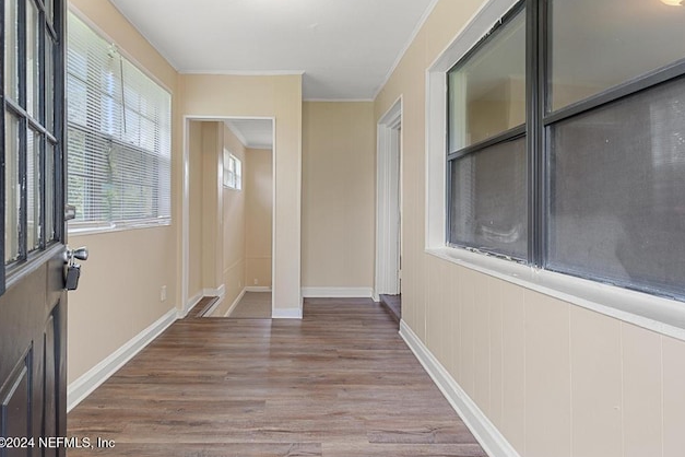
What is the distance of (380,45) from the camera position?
11.0 feet

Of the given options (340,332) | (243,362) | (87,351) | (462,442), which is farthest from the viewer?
(340,332)

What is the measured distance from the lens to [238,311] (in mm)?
6281

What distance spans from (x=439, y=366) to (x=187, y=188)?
2.98m

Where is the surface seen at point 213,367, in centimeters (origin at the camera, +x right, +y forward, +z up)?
(-90, 277, -97)

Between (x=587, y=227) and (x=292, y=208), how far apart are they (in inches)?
118

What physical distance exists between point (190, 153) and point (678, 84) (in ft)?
13.7

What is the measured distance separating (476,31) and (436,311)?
1.67m

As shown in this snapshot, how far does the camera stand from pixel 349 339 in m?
3.42

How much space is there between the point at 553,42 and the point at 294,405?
2.16 metres

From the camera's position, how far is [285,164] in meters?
4.04

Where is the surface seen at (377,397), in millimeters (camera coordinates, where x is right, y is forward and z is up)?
(205, 2342, -992)

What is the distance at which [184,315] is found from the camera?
4068 mm

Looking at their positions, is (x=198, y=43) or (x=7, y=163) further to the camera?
(x=198, y=43)

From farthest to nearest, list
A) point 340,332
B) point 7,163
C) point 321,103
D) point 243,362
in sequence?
point 321,103, point 340,332, point 243,362, point 7,163

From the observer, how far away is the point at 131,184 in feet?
9.96

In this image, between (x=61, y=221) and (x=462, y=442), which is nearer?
(x=61, y=221)

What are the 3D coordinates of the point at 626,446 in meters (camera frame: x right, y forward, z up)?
(0.75, 1.06, -0.58)

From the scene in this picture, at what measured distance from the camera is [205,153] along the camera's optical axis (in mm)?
4916

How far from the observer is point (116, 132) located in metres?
2.80

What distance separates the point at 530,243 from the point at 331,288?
3552 mm

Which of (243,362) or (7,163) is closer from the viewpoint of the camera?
(7,163)

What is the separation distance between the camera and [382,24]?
2.99 m
